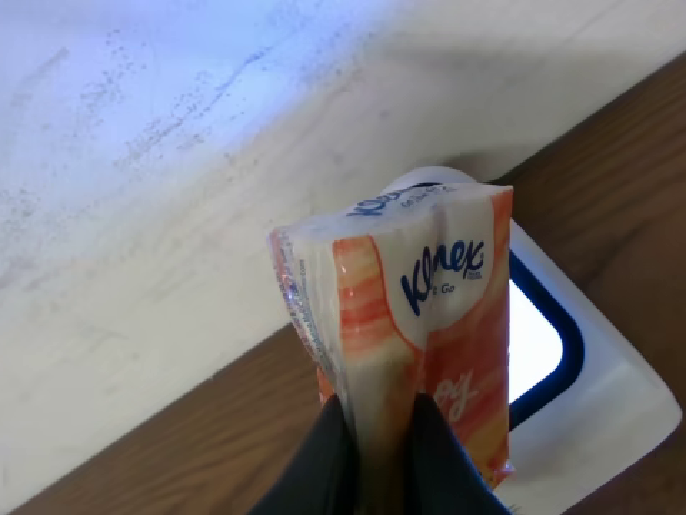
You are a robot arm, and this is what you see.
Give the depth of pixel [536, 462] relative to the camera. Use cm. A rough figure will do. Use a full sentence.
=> The estimated depth of pixel [536, 462] from the camera is 15 centimetres.
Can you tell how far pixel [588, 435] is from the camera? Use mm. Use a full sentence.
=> The distance between the lens and pixel [588, 435] is 142 millimetres.
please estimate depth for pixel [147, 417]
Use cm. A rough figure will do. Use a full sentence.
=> The z-distance from the camera to pixel [147, 417] is 35 centimetres.
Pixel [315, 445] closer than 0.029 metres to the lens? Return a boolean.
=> false
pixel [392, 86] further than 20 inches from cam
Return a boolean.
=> false
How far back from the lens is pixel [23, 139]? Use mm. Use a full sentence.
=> Pixel [23, 139] has a depth from the camera of 179 millimetres.
